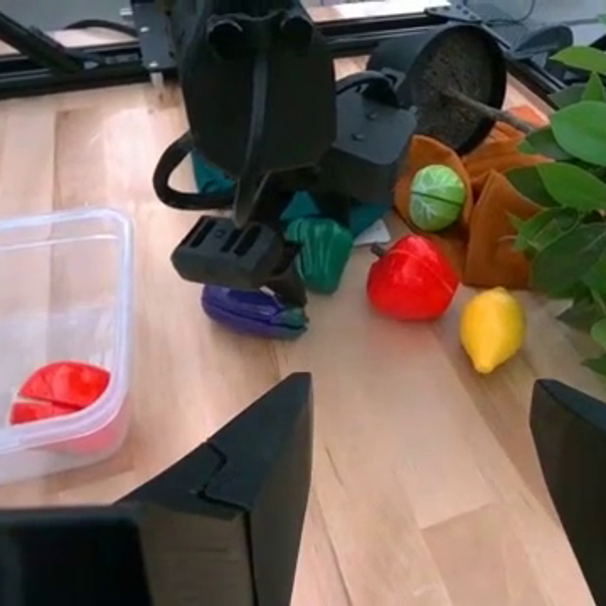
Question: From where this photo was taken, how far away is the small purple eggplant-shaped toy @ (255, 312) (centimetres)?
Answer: Roughly 36.6 cm

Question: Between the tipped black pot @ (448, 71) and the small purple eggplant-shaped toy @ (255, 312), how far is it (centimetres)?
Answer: Roughly 30.0 cm

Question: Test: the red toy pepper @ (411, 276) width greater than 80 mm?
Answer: No

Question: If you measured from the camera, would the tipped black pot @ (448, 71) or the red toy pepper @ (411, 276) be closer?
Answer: The red toy pepper

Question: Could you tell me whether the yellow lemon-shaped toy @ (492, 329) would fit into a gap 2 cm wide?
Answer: No

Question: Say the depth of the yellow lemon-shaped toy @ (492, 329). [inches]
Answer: Roughly 13.9 in

